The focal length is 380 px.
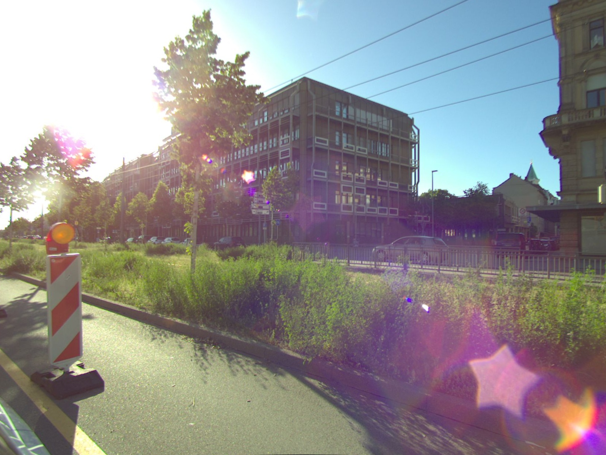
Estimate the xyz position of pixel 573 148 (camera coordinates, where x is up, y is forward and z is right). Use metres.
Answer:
(4.86, 23.96, 17.23)

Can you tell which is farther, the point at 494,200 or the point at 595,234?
the point at 494,200

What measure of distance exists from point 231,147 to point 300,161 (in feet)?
132

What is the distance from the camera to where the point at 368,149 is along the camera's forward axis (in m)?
55.6

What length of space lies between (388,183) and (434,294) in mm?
48451

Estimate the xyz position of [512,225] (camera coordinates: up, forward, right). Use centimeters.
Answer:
(47, 7619, 4244)

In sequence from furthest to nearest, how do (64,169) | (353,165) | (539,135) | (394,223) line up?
(394,223), (353,165), (539,135), (64,169)

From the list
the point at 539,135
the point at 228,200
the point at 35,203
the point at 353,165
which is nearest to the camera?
the point at 35,203

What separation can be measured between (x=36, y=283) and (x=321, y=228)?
129 feet

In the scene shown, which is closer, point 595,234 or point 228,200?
point 595,234

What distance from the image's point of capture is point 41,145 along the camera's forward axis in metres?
14.4

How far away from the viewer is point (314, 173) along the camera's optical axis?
47.3 m

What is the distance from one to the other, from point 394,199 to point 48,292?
5391cm

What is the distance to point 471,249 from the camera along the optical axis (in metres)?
13.3

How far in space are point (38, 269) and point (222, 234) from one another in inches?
1980

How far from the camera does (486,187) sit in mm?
60887

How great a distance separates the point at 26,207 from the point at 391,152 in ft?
160

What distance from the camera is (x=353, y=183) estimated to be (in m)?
51.7

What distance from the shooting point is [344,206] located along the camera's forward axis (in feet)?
168

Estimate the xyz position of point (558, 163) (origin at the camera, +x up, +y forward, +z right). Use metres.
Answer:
(4.48, 27.30, 18.59)

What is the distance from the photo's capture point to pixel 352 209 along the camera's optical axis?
5141 cm

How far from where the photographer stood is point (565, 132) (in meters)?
23.5
